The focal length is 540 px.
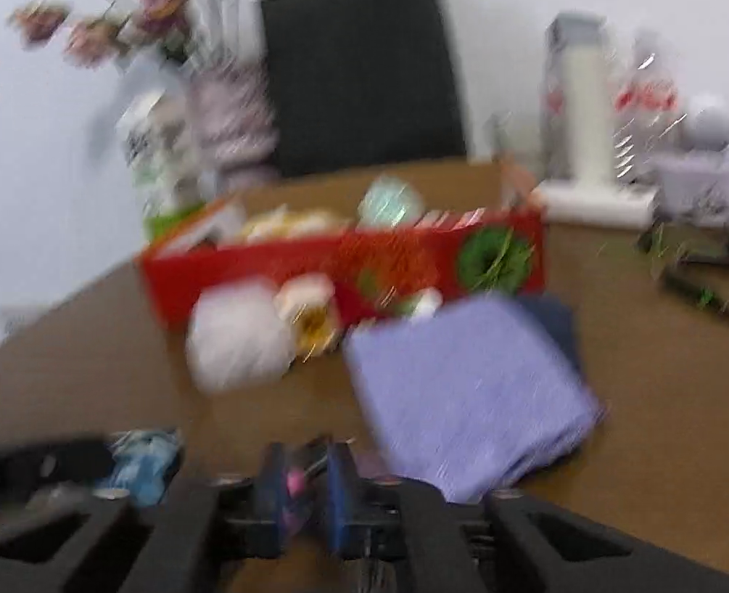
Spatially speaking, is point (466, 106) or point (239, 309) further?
point (466, 106)

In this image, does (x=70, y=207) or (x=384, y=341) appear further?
(x=70, y=207)

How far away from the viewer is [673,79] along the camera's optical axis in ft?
1.999

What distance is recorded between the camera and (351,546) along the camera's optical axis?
89mm

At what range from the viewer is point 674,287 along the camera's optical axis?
37.4 cm

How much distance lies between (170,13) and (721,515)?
73.4 cm

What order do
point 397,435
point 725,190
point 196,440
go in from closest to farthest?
point 397,435 < point 196,440 < point 725,190

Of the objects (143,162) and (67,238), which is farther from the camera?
(67,238)

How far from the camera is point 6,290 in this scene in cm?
119.1

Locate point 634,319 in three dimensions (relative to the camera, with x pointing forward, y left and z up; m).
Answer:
(0.349, -0.192, -0.013)

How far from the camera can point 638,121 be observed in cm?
63.9

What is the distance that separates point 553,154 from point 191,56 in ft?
1.717

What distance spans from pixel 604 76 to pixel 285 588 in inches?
23.67

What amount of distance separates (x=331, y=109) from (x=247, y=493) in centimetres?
65.9

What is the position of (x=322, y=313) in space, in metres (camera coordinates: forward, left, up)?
(0.364, 0.028, -0.011)

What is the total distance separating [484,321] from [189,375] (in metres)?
0.211

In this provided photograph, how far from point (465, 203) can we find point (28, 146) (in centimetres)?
95.5

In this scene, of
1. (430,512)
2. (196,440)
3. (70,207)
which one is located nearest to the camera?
(430,512)

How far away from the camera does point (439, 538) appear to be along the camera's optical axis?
0.075 m

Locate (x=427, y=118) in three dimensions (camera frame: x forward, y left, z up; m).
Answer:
(0.656, -0.083, 0.225)

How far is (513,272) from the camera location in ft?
1.278

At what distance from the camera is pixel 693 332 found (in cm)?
31.8

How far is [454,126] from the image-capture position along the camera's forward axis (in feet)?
2.133
